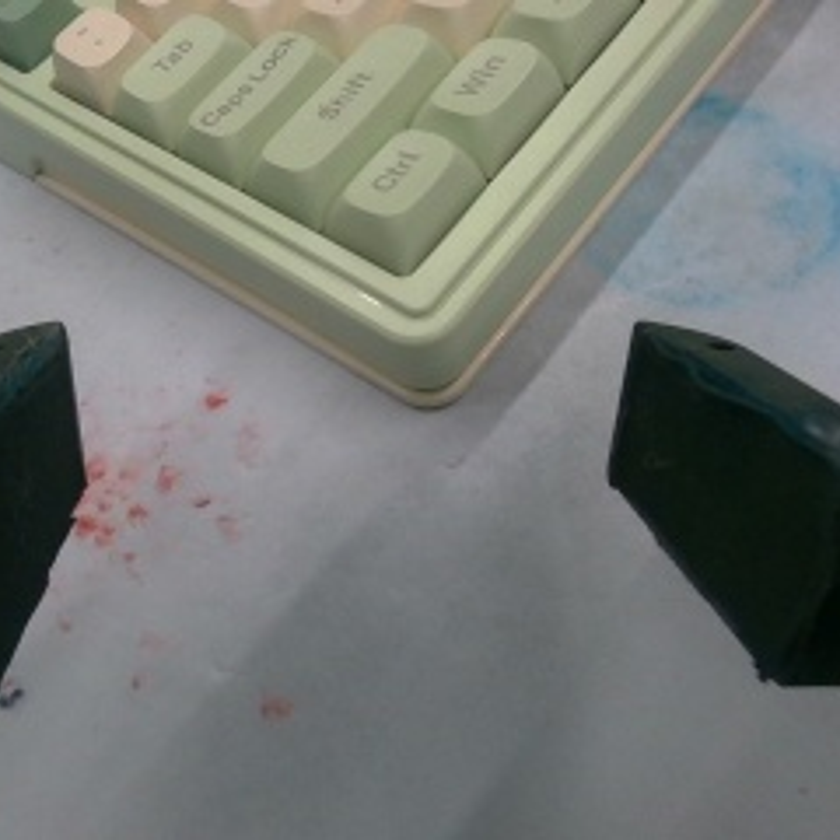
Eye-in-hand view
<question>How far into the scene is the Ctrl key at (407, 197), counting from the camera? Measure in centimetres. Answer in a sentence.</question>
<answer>The z-distance from the camera to the Ctrl key at (407, 197) is 11.9 cm.</answer>
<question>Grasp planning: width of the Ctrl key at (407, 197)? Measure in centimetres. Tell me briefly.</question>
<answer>The width of the Ctrl key at (407, 197) is 2.3 cm.</answer>
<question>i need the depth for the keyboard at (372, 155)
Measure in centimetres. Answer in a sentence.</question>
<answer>In this image, the depth of the keyboard at (372, 155) is roughly 13.0 cm.</answer>
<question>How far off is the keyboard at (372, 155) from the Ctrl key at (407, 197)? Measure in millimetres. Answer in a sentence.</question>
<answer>Measured in 3D, the distance from the Ctrl key at (407, 197) to the keyboard at (372, 155) is 16 mm.</answer>
